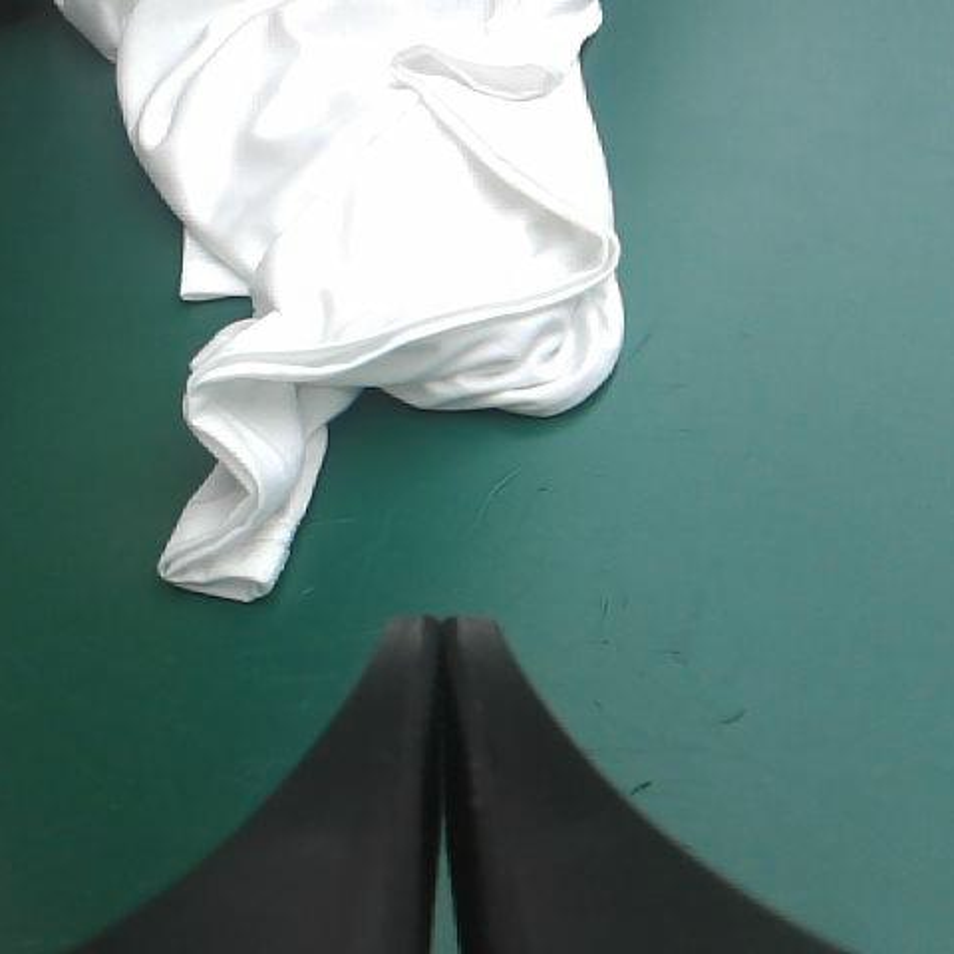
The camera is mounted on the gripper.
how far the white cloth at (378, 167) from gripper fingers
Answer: 0.360 meters
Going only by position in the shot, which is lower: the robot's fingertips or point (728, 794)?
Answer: point (728, 794)
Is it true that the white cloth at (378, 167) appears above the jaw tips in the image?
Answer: yes
